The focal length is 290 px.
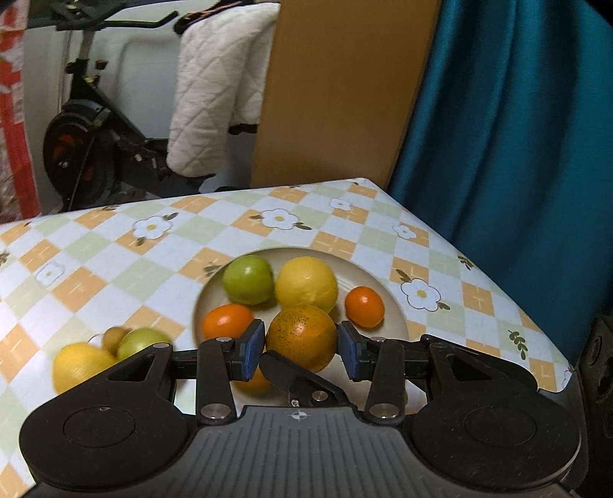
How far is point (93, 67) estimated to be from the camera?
679mm

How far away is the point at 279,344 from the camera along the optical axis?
14.6 cm

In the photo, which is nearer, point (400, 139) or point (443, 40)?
point (443, 40)

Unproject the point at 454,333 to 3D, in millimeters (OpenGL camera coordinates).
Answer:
(181, -85, -292)

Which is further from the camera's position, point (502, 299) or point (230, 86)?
point (230, 86)

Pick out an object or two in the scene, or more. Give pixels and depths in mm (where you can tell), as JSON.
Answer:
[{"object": "exercise bike", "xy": [88, 146], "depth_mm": 826}, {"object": "yellow fruit", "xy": [77, 368], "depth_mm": 139}, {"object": "checked tablecloth", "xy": [115, 268], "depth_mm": 279}, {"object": "green fruit", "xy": [142, 343]}, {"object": "yellow lemon", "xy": [307, 289], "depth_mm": 235}, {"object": "teal curtain", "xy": [517, 134], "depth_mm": 359}]

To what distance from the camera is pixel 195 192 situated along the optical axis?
101.2 cm

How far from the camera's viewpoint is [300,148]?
0.592 metres

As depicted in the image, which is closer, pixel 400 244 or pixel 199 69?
pixel 400 244

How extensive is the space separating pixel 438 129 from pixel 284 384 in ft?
1.923

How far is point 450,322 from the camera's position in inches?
11.97

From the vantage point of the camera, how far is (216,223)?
37.7 cm

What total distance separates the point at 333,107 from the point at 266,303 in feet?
1.460

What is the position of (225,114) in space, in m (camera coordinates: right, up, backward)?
(-0.193, 0.377, -0.662)

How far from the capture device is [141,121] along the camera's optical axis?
3.512 ft

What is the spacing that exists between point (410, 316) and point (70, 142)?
1.293 m

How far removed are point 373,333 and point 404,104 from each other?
0.488 metres

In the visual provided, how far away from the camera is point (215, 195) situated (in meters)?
0.439
